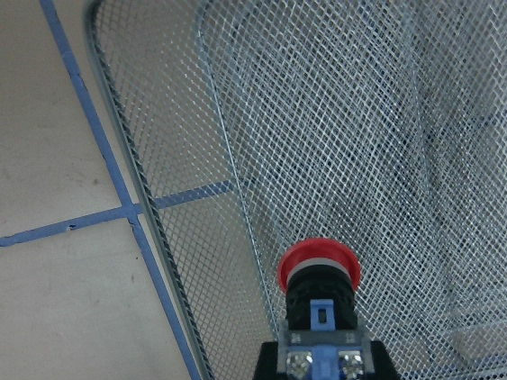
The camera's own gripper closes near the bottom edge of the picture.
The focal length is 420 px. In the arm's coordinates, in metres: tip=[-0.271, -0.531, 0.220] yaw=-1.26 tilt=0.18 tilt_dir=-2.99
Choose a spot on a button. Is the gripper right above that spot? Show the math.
Button: pixel (317, 271)
Going straight down, the gripper lands at: (310, 216)
Offset right in the picture: about -0.001 m
Offset up in the picture: about 0.027 m, ignoring height (the point only appears below the landing spot because of the viewpoint)
Picture right, in the arm's axes = (cos(yaw), sin(yaw)) = (cos(-1.26), sin(-1.26)) = (0.306, -0.952)
Picture up, in the arm's axes = (-sin(yaw), cos(yaw)) = (0.952, 0.306)
Move = offset right * picture right + offset up * picture up = -0.001 * (0.306, -0.952) + 0.027 * (0.952, 0.306) = (0.025, 0.009) m
Goal = tip + move = (-0.271, -0.531) + (0.025, 0.009) = (-0.246, -0.522) m
Length of the move = sqrt(0.025^2 + 0.009^2) = 0.027 m
Lined up (within 0.02 m)? 0.027 >= 0.02, so no
